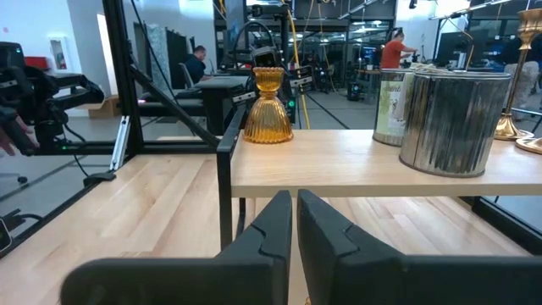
Prompt: Up or down, and how much, to bring the fingers in line with the silver can @ (458, 97) in the wrist camera picture?
Response: Roughly 0.7 inches up.

Prompt: sideways offset the silver can @ (458, 97) vs gripper
Response: Around 6.0 inches right.

Prompt: With 4 inches more along my pointing direction, would I still be short of the gold candlestick @ (506, 132)? True or false?
Response: True.

Prompt: How far does the hand have to reach forward to get level with the silver can @ (458, 97)?
Response: 5.6 inches forward.

Prompt: Is the gold candlestick @ (506, 132) positioned to the left or right of the gripper in this frame?
Response: Right, no doubt.

